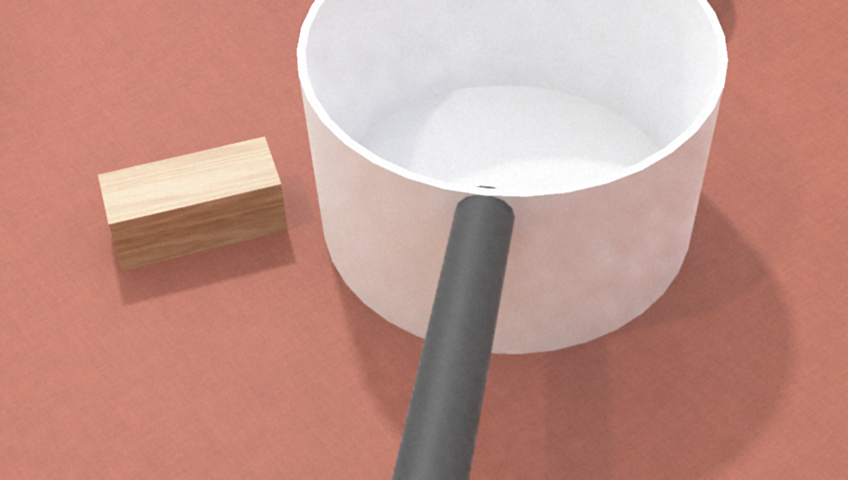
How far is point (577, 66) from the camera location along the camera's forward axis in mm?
642

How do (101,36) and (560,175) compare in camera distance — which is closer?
(560,175)

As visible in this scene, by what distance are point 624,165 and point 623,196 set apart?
12.7 centimetres

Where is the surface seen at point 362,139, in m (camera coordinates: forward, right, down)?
(0.638, -0.029, -0.047)

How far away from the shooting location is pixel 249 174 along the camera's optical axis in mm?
588

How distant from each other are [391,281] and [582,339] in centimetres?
8.2

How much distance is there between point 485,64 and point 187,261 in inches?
6.79

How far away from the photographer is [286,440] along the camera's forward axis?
20.84 inches

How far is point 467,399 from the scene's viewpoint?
15.91 inches

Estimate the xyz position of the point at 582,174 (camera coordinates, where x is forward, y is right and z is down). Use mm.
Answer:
(619, 72, -30)

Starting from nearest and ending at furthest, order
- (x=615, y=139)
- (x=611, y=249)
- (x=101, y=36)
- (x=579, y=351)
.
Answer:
(x=611, y=249) < (x=579, y=351) < (x=615, y=139) < (x=101, y=36)

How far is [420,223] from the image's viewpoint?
50.7 centimetres

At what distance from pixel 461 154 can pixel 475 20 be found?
0.207ft

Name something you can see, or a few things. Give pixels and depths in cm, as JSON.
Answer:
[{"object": "pot", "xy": [512, 131], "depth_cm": 63.9}]

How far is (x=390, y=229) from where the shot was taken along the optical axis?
0.52 m

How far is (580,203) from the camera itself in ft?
1.61

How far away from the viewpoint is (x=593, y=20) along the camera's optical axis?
61.9 cm

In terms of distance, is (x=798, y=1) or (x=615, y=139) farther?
(x=798, y=1)
